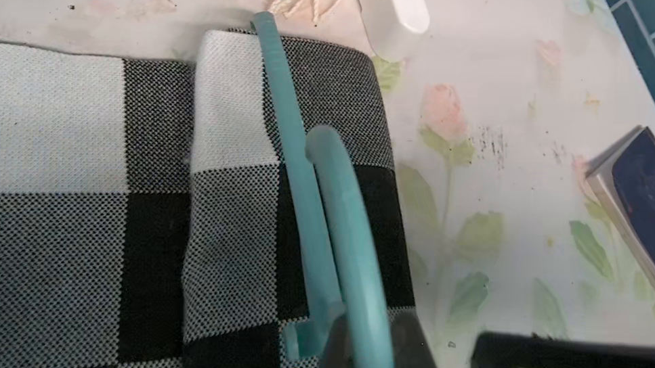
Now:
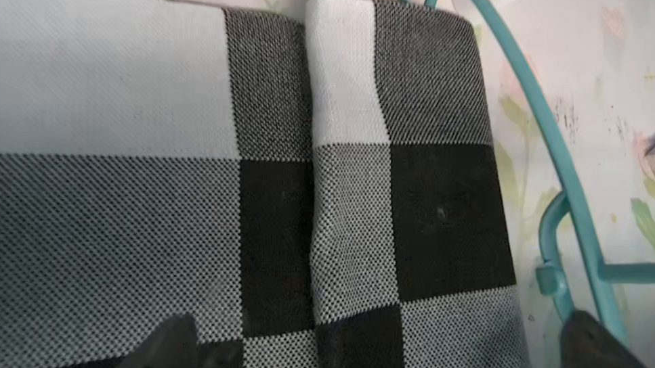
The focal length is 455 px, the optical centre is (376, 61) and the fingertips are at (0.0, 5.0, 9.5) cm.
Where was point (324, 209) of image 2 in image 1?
[196, 232]
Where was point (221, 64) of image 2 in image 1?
[117, 107]
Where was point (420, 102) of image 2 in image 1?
[310, 128]
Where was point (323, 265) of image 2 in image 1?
[191, 286]
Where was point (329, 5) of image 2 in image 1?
[215, 42]
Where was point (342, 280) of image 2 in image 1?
[212, 298]
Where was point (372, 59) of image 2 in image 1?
[259, 90]
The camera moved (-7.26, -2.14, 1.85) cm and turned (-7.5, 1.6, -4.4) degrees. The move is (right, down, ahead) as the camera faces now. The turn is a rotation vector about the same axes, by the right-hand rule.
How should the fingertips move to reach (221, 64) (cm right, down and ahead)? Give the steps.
Match in image 1: (117, 107)
Lens distortion: small
Corrected for the turn = (117, 107) rotated by (7.5, -1.6, 4.4) degrees = (100, 27)
Disparity in x = 100 − 221 = -121 px
Pixels from centre = 100 − 376 = -276 px
Depth = (focal length × move right − pixels from centre × move ahead) / disparity = (455 × (-7.26) − (-276) × 1.85) / (-121) = (-3303.3 − (-510.6)) / (-121) = -2792.7 / (-121) = 23.1 cm
Right of the camera = (x − centre x) × depth / focal length = (221 − 376) × 23.1 / 455 = -7.9 cm
Down from the camera = (y − centre y) × depth / focal length = (64 − 61) × 23.1 / 455 = 0.2 cm
Offset = (right, down, depth) − fingertips = (-7.9, 0.2, 23.1) − (0.0, 5.0, 9.5) = (-7.9, -4.8, 13.6) cm
Between the fingers? no
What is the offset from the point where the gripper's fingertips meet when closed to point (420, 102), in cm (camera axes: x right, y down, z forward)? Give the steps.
Match in image 1: (310, 128)
Lens distortion: small
Corrected for the turn = (310, 128) rotated by (7.5, -1.6, 4.4) degrees = (295, 62)
Disparity in x = 295 − 420 = -125 px
Pixels from centre = 295 − 376 = -81 px
Depth = (focal length × move right − pixels from centre × move ahead) / disparity = (455 × (-7.26) − (-81) × 1.85) / (-125) = (-3303.3 − (-149.85)) / (-125) = -3153.45 / (-125) = 25.2 cm
Right of the camera ≈ 2.4 cm
Down from the camera ≈ 2.1 cm
Offset = (right, down, depth) − fingertips = (2.4, 2.1, 25.2) − (0.0, 5.0, 9.5) = (2.4, -2.9, 15.7) cm
Between the fingers? no
